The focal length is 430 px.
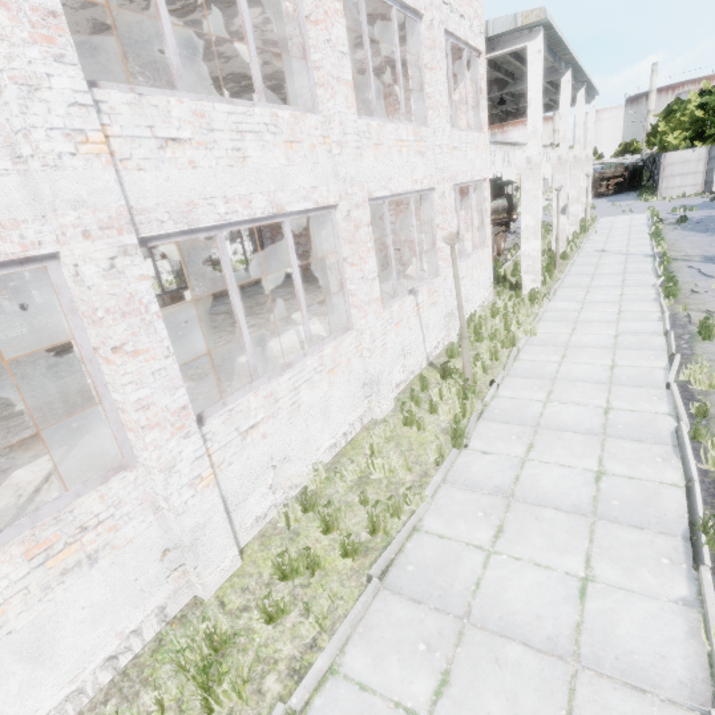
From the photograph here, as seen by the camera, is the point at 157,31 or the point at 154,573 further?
the point at 157,31

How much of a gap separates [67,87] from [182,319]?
11764 millimetres

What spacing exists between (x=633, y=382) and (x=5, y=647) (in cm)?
990

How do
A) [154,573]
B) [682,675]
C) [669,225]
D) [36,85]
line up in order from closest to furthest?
[36,85] < [682,675] < [154,573] < [669,225]

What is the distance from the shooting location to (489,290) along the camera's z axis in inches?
605

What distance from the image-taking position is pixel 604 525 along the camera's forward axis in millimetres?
5194

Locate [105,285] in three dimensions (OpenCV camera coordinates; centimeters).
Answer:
(-227, -65, 382)

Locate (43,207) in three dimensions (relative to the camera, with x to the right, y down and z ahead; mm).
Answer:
(-2632, -1245, 3551)

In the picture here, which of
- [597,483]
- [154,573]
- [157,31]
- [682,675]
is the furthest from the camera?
[157,31]

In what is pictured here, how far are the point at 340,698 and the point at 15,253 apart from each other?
15.5ft

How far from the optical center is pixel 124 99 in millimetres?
4076

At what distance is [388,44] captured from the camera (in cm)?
1194

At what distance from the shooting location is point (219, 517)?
16.7ft

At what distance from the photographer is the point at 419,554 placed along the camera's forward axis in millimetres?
5170

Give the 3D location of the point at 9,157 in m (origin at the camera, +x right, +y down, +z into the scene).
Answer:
(-2.74, -1.57, 3.35)

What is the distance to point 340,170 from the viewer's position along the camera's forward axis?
6.97 metres

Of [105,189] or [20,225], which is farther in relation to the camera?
[105,189]

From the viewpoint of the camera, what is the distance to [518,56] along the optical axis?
1581cm

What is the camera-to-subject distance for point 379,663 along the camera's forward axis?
4010 millimetres

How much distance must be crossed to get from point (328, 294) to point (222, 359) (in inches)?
237

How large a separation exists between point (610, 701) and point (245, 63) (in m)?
14.3

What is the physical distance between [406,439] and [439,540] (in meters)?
2.47
